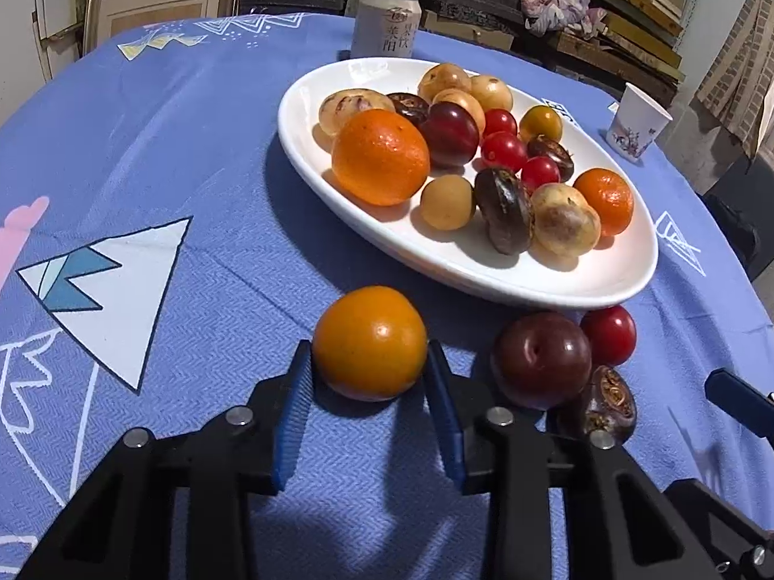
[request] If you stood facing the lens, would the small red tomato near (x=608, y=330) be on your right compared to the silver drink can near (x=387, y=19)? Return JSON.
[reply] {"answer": "no"}
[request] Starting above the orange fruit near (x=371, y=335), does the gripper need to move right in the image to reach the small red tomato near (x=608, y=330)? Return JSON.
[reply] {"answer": "yes"}
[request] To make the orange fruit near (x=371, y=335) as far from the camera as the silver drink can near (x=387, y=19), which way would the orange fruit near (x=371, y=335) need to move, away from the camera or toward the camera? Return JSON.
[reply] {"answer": "away from the camera"}
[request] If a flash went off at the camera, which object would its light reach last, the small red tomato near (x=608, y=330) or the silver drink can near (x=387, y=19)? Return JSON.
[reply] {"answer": "the silver drink can"}
